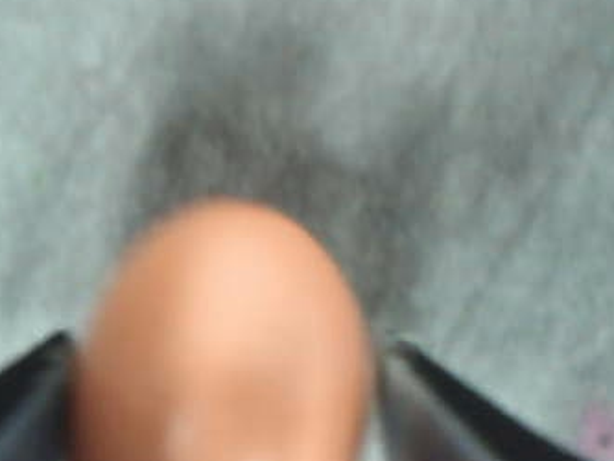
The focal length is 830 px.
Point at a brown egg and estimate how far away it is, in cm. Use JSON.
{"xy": [220, 388], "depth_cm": 10.4}
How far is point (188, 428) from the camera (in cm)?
10.3
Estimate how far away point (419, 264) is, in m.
0.140
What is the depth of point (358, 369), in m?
0.115
